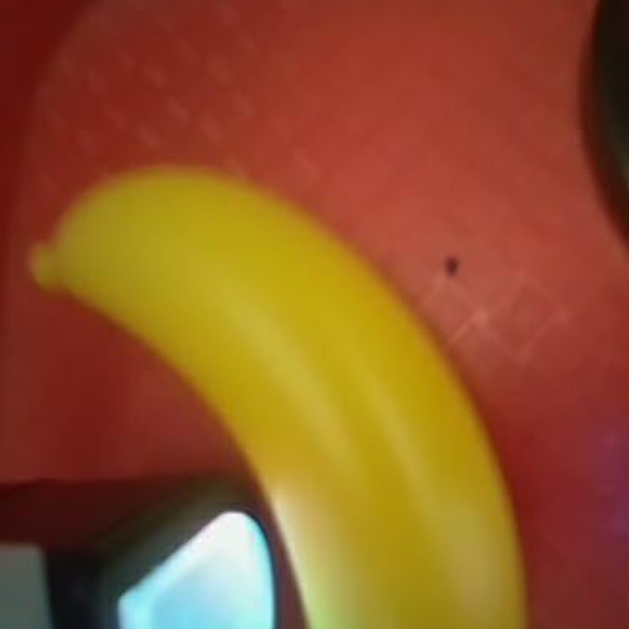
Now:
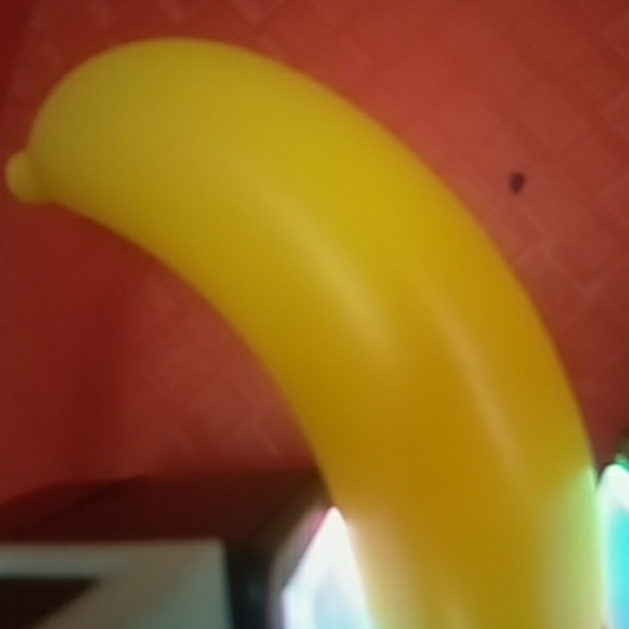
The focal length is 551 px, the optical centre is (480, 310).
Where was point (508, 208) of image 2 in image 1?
[445, 290]
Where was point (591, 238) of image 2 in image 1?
[519, 308]
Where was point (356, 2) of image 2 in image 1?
[305, 119]
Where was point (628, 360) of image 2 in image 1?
[559, 411]
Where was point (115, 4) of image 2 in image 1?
[99, 134]
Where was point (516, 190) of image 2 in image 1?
[451, 273]
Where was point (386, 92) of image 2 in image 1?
[336, 196]
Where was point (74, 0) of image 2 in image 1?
[62, 133]
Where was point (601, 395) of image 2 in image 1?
[538, 444]
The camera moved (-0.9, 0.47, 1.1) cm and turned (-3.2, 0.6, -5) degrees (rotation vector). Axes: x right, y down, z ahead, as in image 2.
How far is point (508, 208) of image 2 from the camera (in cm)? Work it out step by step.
Match in image 1: (445, 290)
Lens distortion: small
Without the rotation = (445, 290) rotated by (3.2, -0.6, 5) degrees = (442, 256)
Shift in x = 442 - 508 = -66 px
Pixels from centre = 442 - 480 = -38 px
Depth = (focal length * move right - pixels from centre * move ahead) / shift = (551 * (-0.9) - (-38) * 1.1) / (-66) = (-495.9 - (-41.8)) / (-66) = -454.1 / (-66) = 6.9 cm
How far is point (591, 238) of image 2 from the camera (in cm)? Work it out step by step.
Match in image 1: (519, 308)
Lens distortion: small
Without the rotation = (519, 308) rotated by (3.2, -0.6, 5) degrees = (515, 280)
Shift in x = 515 - 591 = -76 px
Pixels from centre = 515 - 480 = 35 px
Depth = (focal length * move right - pixels from centre * move ahead) / shift = (551 * (-0.9) - 35 * 1.1) / (-76) = (-495.9 - 38.5) / (-76) = -534.4 / (-76) = 7.0 cm
